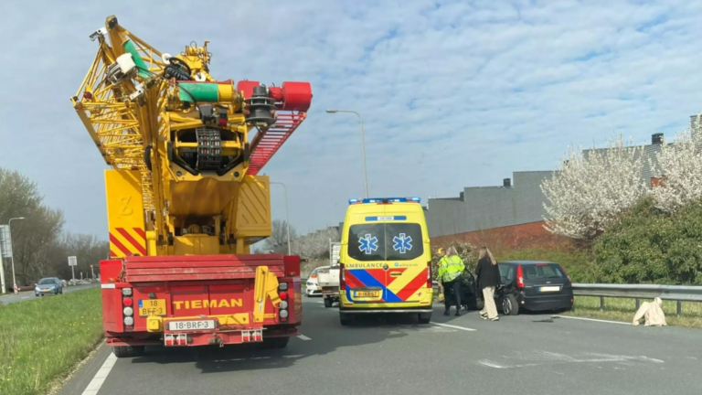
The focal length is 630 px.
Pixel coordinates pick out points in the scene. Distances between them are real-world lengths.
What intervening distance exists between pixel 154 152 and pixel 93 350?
4624mm

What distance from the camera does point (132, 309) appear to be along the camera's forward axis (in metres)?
8.08

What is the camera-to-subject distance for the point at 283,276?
8.64 m

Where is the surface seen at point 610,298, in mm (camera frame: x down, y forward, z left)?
(2913, 18062, -7474)

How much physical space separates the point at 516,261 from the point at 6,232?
45.9 meters

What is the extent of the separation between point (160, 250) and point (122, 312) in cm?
127

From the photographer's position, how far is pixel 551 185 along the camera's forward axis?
98.4 ft

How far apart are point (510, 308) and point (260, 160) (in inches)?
309

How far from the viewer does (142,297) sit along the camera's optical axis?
8.11m

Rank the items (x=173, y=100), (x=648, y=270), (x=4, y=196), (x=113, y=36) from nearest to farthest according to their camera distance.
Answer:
(x=173, y=100) → (x=113, y=36) → (x=648, y=270) → (x=4, y=196)

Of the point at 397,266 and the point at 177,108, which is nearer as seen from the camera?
the point at 177,108

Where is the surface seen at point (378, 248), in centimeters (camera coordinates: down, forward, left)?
(104, 1280, -57)

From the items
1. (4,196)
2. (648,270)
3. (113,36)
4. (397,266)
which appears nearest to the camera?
(113,36)

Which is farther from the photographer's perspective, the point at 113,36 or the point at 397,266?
the point at 397,266

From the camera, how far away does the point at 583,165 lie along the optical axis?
27641mm

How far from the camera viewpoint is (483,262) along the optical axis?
14109 millimetres

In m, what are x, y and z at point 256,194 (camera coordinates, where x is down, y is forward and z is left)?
(-0.05, 10.44, 1.58)

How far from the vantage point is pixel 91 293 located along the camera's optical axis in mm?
37562

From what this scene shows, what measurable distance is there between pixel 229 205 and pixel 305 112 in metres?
2.18

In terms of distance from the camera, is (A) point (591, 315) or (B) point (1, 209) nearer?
(A) point (591, 315)

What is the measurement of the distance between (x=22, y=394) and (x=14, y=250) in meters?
70.0

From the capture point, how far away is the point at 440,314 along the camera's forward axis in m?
15.9

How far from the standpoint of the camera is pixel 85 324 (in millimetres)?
15359
